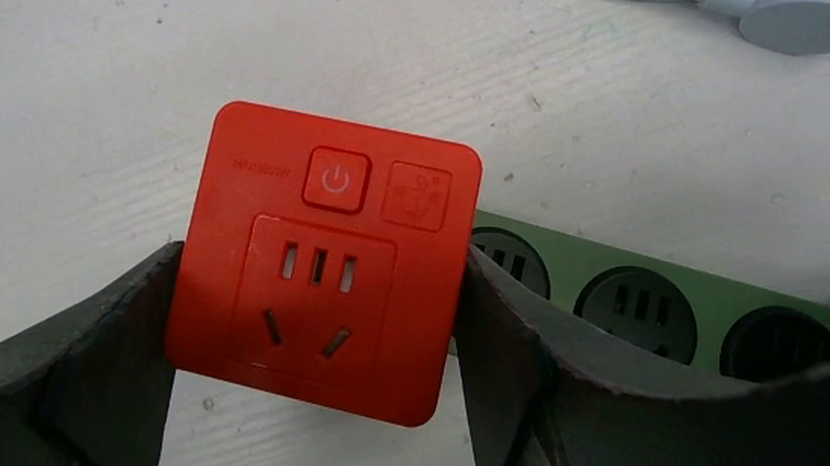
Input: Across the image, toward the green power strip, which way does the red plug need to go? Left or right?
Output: right
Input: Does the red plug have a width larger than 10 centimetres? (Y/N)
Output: N
